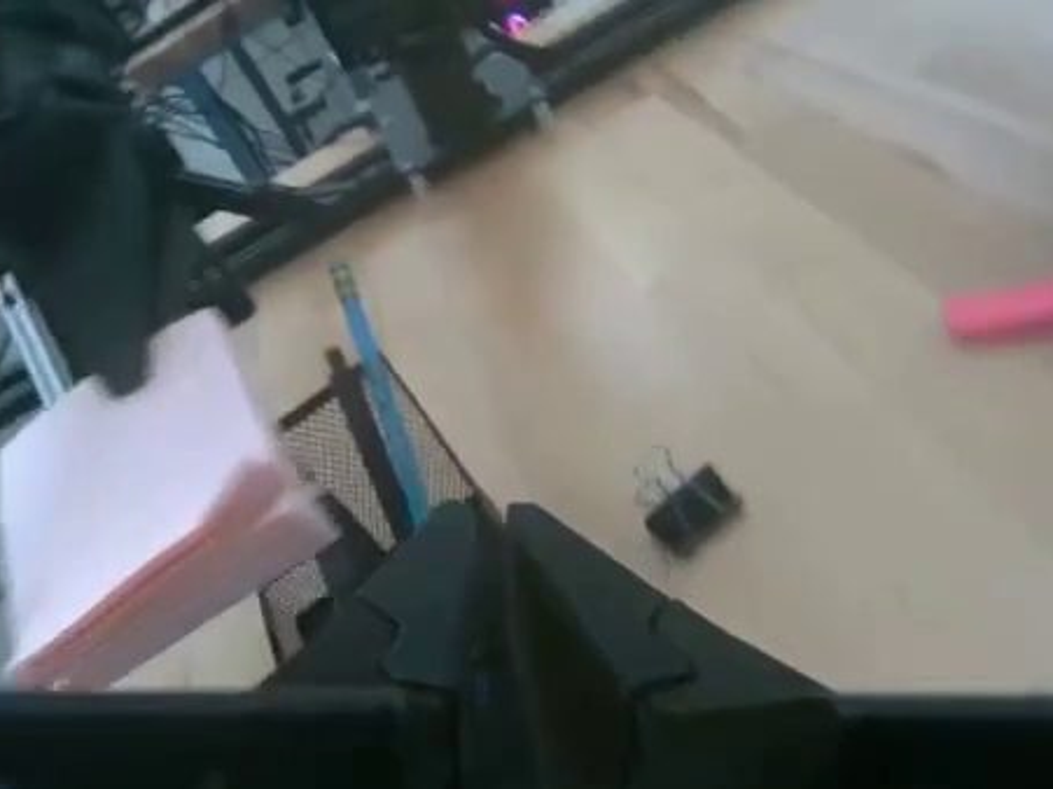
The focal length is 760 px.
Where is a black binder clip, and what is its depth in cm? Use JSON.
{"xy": [694, 503], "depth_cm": 28.8}
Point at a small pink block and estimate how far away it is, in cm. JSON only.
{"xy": [1051, 304], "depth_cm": 27.6}
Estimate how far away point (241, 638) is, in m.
0.365
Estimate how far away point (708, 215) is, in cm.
42.1
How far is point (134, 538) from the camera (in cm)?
16.7
